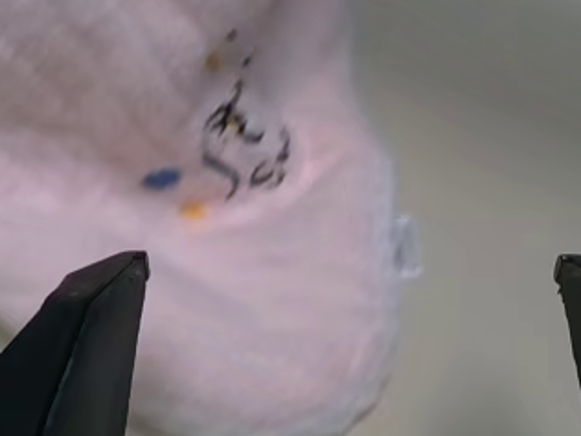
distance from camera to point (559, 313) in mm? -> around 194 mm
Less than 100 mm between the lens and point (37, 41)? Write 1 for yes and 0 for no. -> 0
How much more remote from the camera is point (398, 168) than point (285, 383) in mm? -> around 78 mm
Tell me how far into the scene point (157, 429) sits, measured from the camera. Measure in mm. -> around 166 mm
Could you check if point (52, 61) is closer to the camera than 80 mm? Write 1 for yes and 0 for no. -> 0
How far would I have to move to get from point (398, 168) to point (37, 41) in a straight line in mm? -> around 126 mm
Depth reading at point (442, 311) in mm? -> around 193 mm
